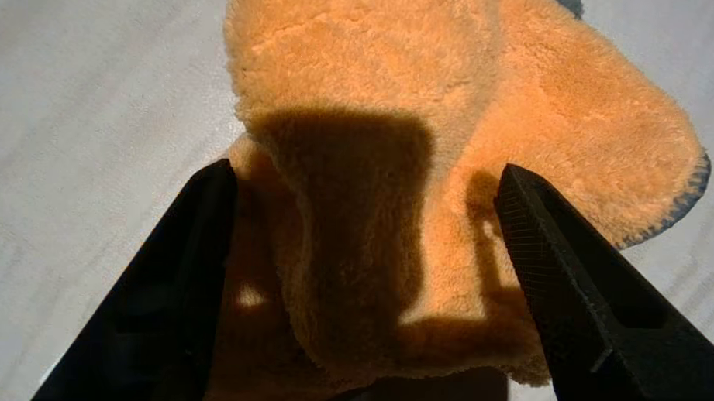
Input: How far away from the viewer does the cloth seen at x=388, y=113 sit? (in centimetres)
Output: 11.7 cm
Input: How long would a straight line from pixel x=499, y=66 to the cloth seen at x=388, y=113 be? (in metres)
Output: 0.041 m
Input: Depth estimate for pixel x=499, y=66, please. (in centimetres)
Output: 13.8 cm
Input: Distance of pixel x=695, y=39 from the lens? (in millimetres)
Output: 189 mm
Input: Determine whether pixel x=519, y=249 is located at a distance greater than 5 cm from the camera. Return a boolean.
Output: true
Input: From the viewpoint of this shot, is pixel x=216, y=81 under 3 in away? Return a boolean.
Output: false
